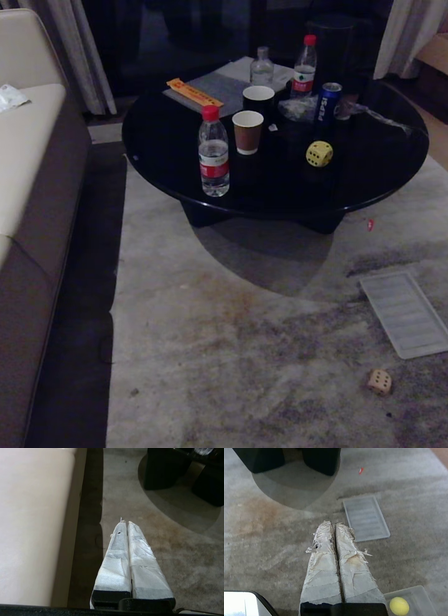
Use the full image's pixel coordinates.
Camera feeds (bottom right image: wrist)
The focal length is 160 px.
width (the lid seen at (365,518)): 7.3 inches
